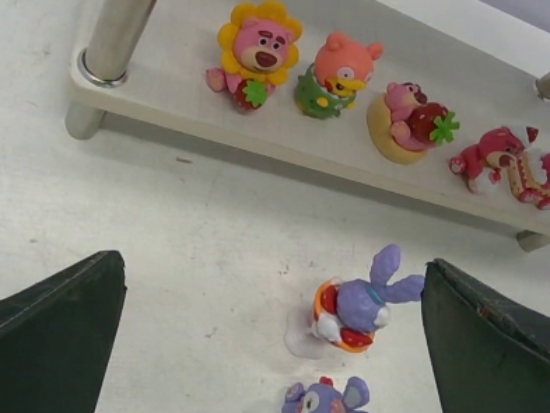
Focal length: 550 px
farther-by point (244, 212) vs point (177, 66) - 2 inches
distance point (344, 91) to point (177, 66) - 4 inches
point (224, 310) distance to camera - 15 inches
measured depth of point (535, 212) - 20 inches
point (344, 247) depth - 18 inches
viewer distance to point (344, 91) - 15 inches
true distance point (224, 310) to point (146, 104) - 6 inches
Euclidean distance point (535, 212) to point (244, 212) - 11 inches
